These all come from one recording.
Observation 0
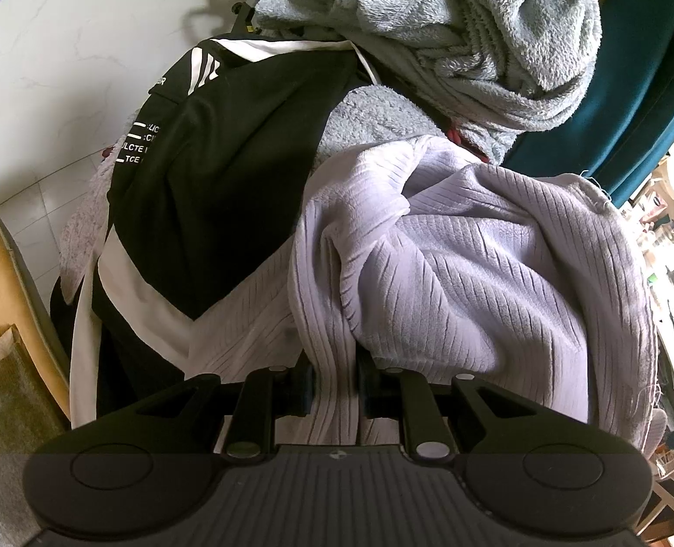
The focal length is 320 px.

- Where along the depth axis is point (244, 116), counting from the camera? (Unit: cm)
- 23.7 cm
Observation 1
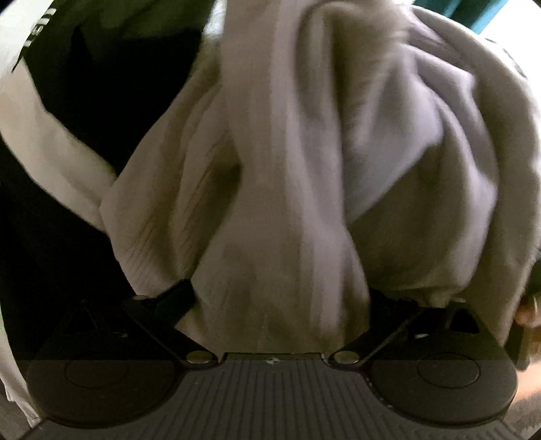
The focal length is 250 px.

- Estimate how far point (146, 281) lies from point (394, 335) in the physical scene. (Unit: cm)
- 12.2 cm
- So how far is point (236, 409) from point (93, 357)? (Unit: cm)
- 4.6 cm
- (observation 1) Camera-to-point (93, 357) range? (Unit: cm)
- 5.4 cm
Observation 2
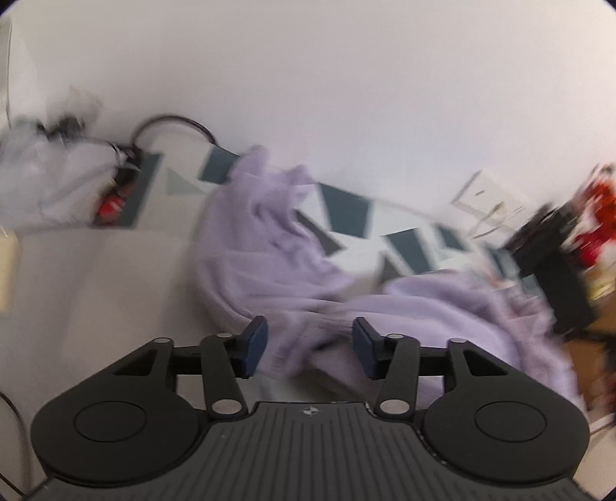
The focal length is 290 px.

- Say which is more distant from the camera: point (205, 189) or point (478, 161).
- point (478, 161)
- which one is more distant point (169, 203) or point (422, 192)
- point (422, 192)
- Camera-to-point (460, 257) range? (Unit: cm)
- 52.5 cm
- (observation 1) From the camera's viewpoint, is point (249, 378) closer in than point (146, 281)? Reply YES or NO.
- YES
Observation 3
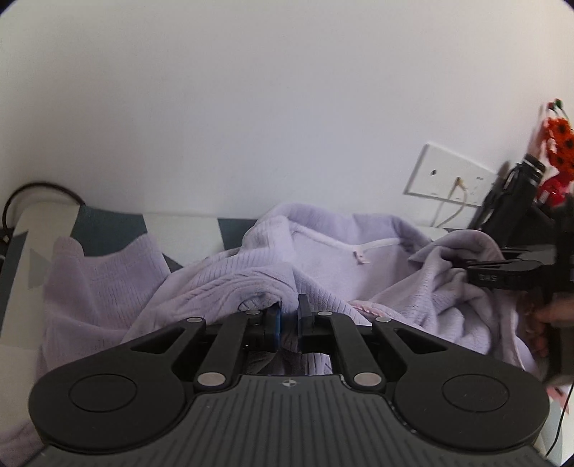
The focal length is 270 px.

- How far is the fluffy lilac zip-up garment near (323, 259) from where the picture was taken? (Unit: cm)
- 30.4 cm
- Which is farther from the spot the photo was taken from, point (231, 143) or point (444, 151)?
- point (444, 151)
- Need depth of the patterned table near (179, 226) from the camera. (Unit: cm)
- 29.5 cm
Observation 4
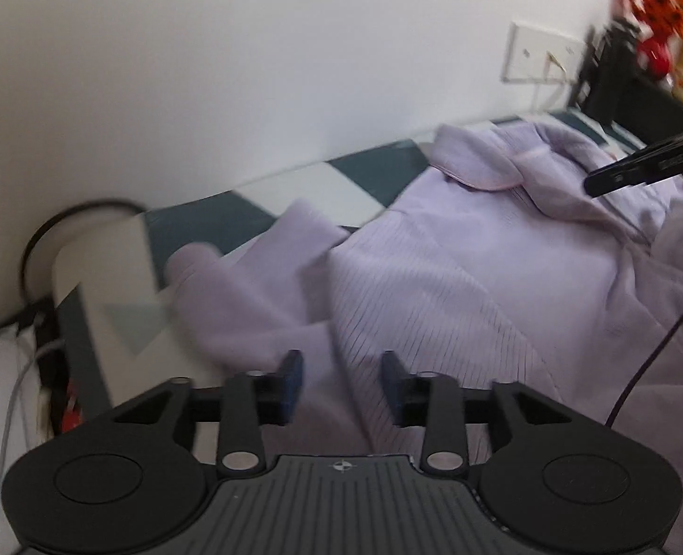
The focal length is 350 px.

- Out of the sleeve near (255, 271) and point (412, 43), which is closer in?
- the sleeve near (255, 271)
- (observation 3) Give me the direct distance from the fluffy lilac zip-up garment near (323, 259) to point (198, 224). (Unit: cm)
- 15.0 cm
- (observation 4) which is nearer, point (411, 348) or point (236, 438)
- point (236, 438)
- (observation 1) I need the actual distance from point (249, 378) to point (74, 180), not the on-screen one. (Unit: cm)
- 14.8 cm
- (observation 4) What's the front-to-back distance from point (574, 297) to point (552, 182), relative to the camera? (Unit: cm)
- 7.4 cm
